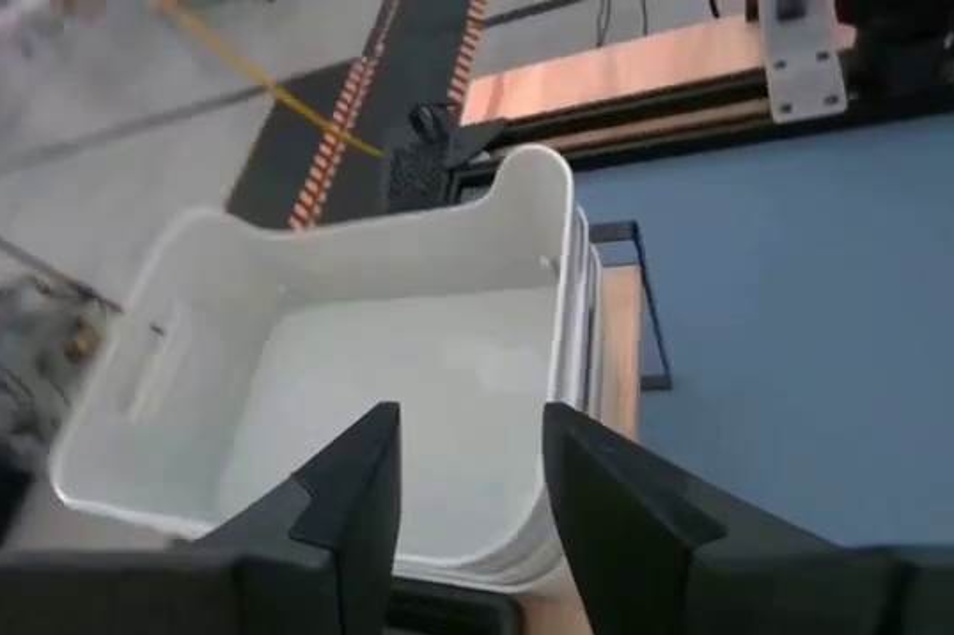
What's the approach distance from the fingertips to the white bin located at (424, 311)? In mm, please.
About 226 millimetres

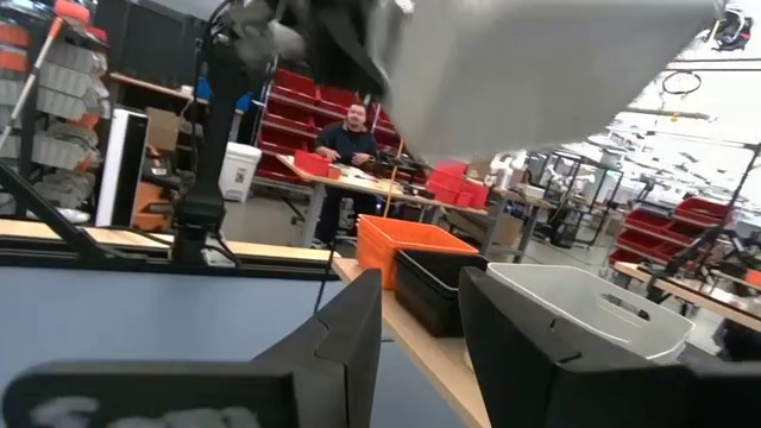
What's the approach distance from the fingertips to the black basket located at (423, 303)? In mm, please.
About 260 millimetres

